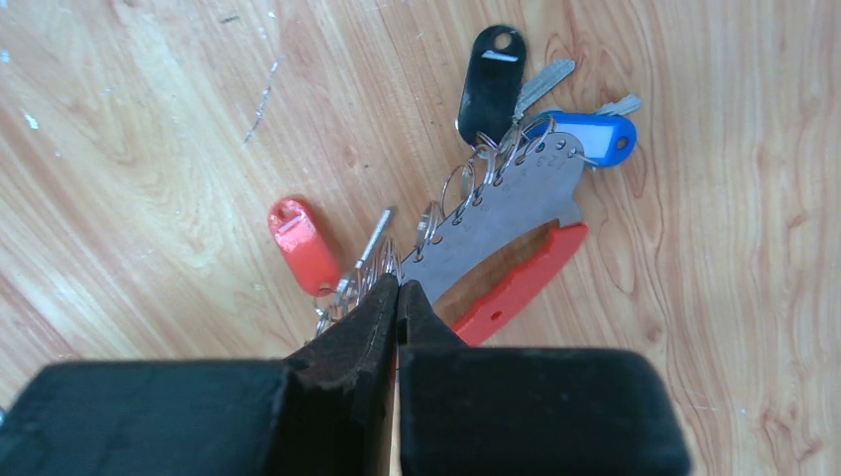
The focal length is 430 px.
If a sheet slid horizontally across the camera's lens and covered the black tag at (498, 57) before the red clip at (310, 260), which side did it come in from, left or right?
right
If the column index for the black tag at (498, 57) were accidentally copied from the red clip, would it be too large or too small, with columns numbered left to right?
too small
